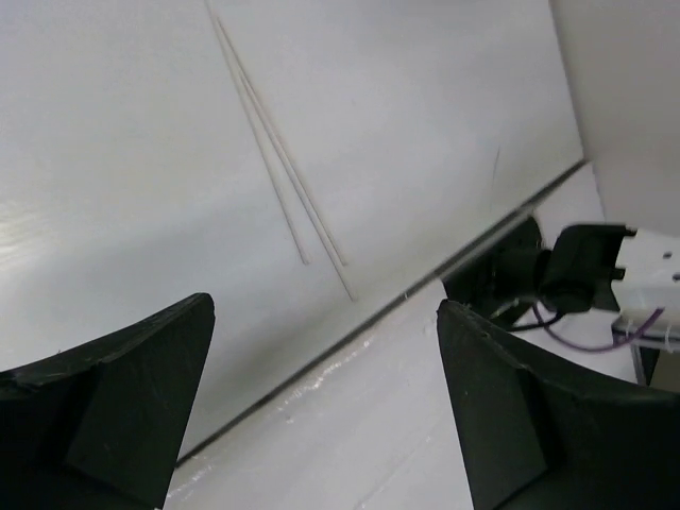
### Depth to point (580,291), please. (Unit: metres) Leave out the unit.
0.403

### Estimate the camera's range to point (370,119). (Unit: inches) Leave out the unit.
16.2

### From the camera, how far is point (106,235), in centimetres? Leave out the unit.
28.0

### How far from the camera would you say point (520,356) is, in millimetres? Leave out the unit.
90

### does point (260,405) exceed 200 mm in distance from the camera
yes

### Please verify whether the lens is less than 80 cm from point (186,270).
yes

